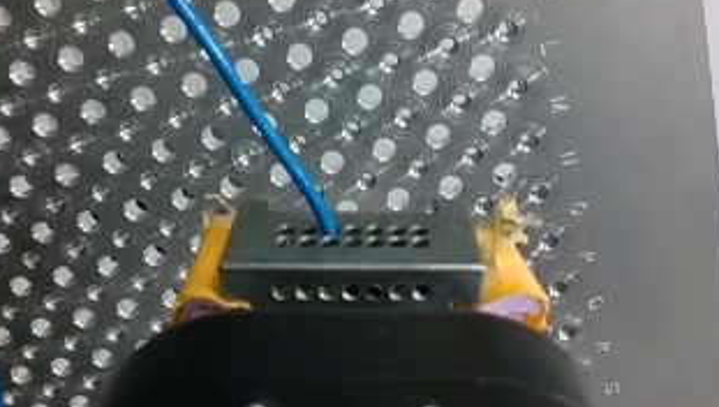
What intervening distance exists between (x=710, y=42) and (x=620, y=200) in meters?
0.061

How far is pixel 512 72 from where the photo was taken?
0.241 meters

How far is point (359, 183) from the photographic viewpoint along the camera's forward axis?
261 millimetres

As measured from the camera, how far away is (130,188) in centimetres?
26.7

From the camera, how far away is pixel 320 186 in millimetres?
263

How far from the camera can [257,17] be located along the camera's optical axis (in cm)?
24.0

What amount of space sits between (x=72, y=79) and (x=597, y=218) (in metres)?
0.200

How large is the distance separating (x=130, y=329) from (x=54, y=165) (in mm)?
75

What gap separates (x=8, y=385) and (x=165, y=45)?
0.569ft

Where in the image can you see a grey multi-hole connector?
(347, 255)

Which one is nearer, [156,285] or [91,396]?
[156,285]

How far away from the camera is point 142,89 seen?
25.3 cm

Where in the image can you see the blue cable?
(218,63)

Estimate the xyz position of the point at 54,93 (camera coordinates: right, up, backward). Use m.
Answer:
(-0.113, 0.041, -0.256)

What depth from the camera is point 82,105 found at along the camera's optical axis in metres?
0.256

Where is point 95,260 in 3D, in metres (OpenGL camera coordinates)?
(-0.107, -0.023, -0.280)

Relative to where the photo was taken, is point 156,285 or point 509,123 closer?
point 509,123

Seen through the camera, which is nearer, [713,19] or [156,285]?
[713,19]

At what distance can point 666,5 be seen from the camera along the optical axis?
229 millimetres
